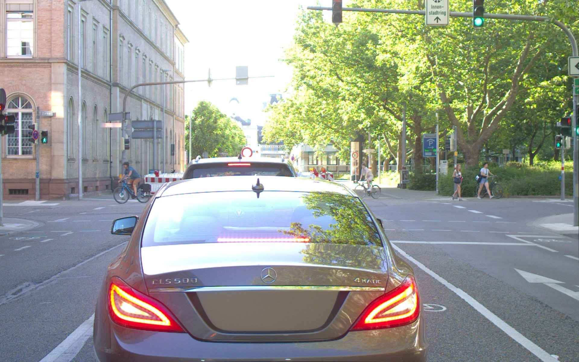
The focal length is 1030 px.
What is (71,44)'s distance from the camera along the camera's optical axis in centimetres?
4426

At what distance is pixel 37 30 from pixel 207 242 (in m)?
41.3

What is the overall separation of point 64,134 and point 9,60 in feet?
12.8

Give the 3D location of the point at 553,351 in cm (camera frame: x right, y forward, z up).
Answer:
(224, 870, -146)

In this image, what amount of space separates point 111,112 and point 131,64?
6.30 metres

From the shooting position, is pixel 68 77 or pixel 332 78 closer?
pixel 68 77

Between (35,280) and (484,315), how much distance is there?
6428mm

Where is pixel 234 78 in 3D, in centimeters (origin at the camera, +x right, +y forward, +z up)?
(-248, 4787, 455)

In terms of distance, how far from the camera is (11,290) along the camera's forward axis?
13.0 metres

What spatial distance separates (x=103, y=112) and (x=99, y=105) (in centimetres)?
222

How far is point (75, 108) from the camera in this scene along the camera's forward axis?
44542 mm

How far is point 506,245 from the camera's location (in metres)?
20.7

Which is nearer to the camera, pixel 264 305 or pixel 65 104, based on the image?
pixel 264 305

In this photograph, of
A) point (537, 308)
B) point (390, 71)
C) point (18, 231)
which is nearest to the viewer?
point (537, 308)

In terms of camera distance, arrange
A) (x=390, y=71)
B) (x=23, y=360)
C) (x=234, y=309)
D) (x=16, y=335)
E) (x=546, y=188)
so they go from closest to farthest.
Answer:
(x=234, y=309)
(x=23, y=360)
(x=16, y=335)
(x=546, y=188)
(x=390, y=71)

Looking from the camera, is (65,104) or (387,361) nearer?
(387,361)

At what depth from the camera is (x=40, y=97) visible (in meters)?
44.4

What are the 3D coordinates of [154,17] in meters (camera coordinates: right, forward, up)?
(-8.90, 69.16, 10.62)

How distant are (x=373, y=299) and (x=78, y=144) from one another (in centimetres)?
4270

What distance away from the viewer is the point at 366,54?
65760 mm

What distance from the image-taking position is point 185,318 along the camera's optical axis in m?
5.06

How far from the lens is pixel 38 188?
44.6 metres

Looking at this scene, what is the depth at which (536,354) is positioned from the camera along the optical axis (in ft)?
27.8
